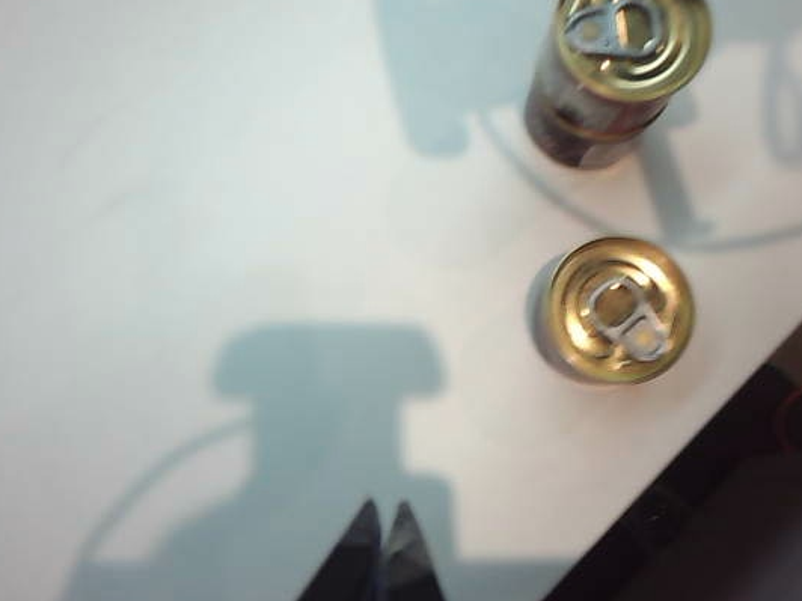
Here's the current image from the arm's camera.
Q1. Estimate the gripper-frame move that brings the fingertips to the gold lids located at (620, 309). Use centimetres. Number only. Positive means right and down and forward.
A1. (7.0, 6.0, 14.6)

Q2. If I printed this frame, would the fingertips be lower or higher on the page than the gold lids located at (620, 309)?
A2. lower

